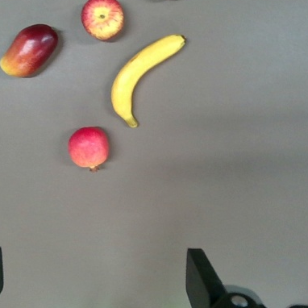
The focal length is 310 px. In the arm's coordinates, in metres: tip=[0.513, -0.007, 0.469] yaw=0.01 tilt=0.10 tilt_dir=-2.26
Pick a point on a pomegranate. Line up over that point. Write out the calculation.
Pomegranate: at (89, 148)
Going straight down, the gripper lands at: (124, 138)
Offset right in the picture ≈ -0.062 m
Offset up in the picture ≈ -0.008 m
Picture right, in the arm's axes = (cos(yaw), sin(yaw)) = (cos(0.01), sin(0.01)) = (1.000, 0.010)
Picture up, in the arm's axes = (-sin(yaw), cos(yaw)) = (-0.010, 1.000)
Move = offset right · picture right + offset up · picture up = -0.062 · (1.000, 0.010) + (-0.008) · (-0.010, 1.000) = (-0.062, -0.009) m
Target = tip + move = (0.513, -0.007) + (-0.062, -0.009) = (0.451, -0.016) m
Distance to move = √((-0.062)² + (-0.009)²) = 0.063 m
Already lined up (within 0.02 m)? 0.063 ≥ 0.02, so no
